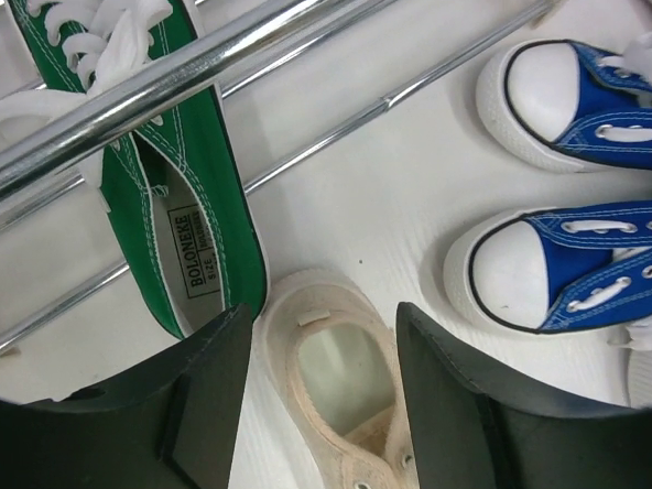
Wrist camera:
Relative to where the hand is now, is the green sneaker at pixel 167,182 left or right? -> Left
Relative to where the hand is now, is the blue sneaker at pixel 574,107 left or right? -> Right
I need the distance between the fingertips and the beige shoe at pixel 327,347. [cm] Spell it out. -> Ten centimetres
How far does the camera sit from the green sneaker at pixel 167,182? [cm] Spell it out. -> Nineteen centimetres
